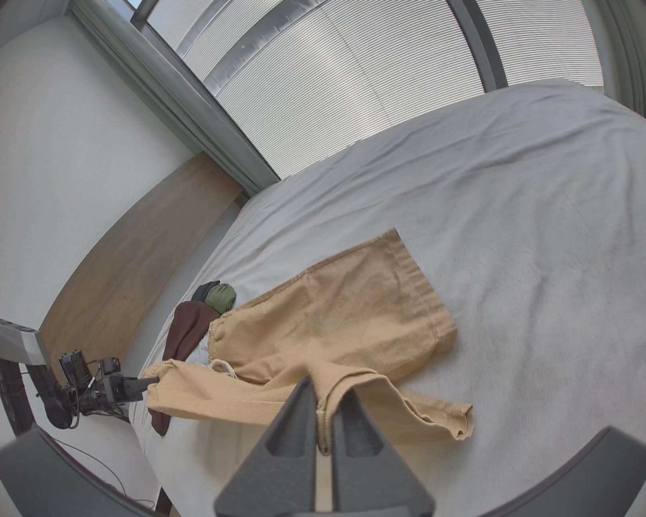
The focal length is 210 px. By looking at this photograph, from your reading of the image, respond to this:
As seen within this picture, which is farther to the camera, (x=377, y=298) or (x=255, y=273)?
(x=255, y=273)

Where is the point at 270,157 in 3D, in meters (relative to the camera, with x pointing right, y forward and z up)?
(-0.343, 1.271, 0.665)

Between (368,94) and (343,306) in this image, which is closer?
(343,306)

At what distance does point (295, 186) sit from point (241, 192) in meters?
0.60

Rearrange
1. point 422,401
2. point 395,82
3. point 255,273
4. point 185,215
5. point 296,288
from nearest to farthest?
point 422,401 → point 296,288 → point 255,273 → point 395,82 → point 185,215

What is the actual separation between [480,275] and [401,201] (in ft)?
0.82

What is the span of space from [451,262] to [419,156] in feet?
1.32

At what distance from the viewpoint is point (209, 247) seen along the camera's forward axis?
3.644 ft

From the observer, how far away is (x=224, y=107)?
106.4cm

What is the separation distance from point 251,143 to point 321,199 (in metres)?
0.90

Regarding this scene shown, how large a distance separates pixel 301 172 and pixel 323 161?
0.17m

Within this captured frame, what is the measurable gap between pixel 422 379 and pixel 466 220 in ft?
0.84

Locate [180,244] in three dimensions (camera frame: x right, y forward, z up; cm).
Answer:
(-75.1, 96.4, 7.9)

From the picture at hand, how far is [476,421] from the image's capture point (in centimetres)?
13.4

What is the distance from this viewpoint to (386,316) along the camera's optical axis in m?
0.27

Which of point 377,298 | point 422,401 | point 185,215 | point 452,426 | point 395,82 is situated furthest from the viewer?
point 185,215

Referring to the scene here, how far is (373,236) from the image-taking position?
1.322 feet

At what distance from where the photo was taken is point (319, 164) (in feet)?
3.41

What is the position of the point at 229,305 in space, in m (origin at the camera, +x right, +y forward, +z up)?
(-0.258, 0.535, -0.128)

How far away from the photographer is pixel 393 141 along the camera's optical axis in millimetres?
703

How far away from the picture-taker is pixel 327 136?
1106 mm

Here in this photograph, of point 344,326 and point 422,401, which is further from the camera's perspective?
point 344,326

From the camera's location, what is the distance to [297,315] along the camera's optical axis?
0.37 metres
